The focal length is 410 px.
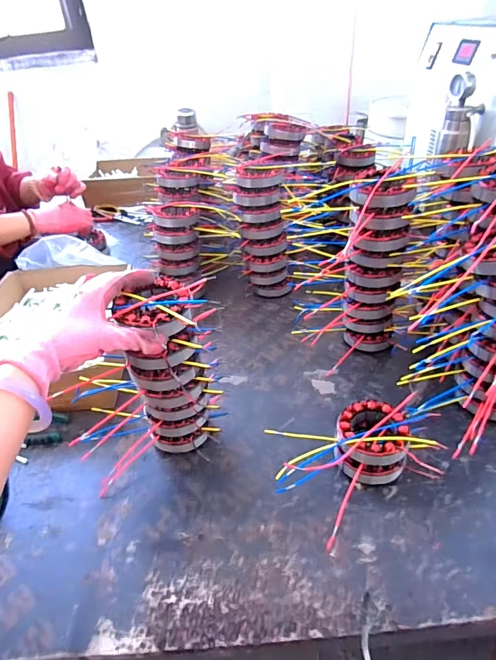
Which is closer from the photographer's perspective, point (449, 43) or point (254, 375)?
point (254, 375)

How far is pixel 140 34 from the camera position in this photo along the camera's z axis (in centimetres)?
168.2

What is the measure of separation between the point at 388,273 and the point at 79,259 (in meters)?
0.56

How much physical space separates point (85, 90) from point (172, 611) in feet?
6.54

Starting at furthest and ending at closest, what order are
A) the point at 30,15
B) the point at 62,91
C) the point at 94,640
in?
the point at 62,91, the point at 30,15, the point at 94,640

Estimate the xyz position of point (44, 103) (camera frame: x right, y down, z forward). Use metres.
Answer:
(-0.876, -0.975, 1.755)

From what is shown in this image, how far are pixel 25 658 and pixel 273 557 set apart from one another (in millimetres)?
255

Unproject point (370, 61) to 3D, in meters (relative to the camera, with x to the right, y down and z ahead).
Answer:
(0.406, -0.887, 1.350)

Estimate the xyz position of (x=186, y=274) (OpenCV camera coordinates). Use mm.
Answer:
(-123, -111, 817)

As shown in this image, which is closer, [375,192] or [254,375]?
[375,192]

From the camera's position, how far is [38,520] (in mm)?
495

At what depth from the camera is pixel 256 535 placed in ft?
1.53

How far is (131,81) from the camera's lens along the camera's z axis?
177.5 cm

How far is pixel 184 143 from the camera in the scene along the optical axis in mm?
941

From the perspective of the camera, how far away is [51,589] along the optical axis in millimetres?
436

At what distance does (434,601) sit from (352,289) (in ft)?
1.37

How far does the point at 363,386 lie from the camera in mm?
638

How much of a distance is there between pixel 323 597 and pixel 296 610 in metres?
0.03

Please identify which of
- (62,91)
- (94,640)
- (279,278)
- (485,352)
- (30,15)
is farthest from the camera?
(62,91)

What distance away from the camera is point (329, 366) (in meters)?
0.68

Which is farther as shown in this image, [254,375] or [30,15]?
[30,15]

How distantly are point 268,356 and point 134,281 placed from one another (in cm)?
32.1

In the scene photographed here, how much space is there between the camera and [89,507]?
19.84 inches
